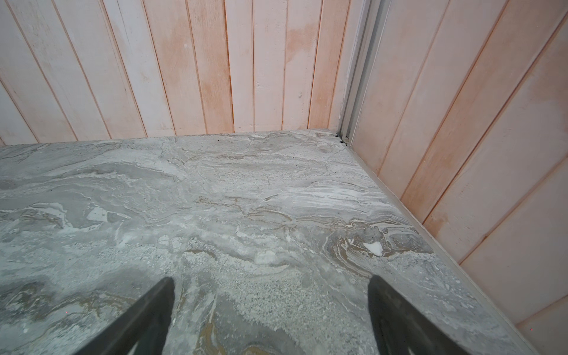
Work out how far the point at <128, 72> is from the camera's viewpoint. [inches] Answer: Approximately 15.6 in.
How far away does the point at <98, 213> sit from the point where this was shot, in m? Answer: Approximately 0.270 m.
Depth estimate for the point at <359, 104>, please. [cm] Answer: Approximately 45.3 cm.
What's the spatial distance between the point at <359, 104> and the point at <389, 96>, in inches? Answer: Approximately 3.4 in.
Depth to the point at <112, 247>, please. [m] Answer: Approximately 0.231 m.
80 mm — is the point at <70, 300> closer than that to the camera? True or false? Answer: False.
